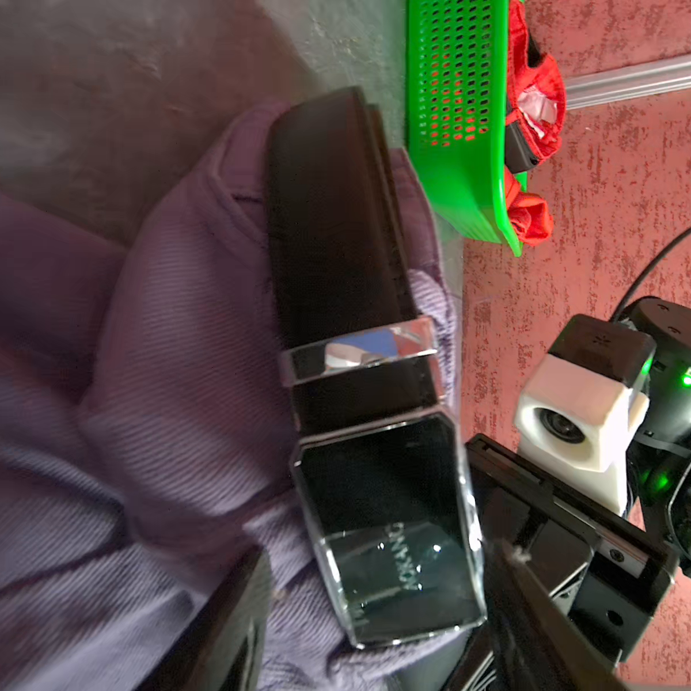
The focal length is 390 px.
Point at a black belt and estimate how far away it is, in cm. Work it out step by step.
Position in the image: (380, 462)
Edges: (288, 387), (436, 350)
Span in the image = √((436 - 288)² + (387 - 350)²) = 153 px
True span ≈ 3.7 cm
Depth = focal length · true span / span in the image = 390 · 3.7 / 153 = 9.4 cm
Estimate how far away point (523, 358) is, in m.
0.717
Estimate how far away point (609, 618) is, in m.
0.185
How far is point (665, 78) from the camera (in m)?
0.588
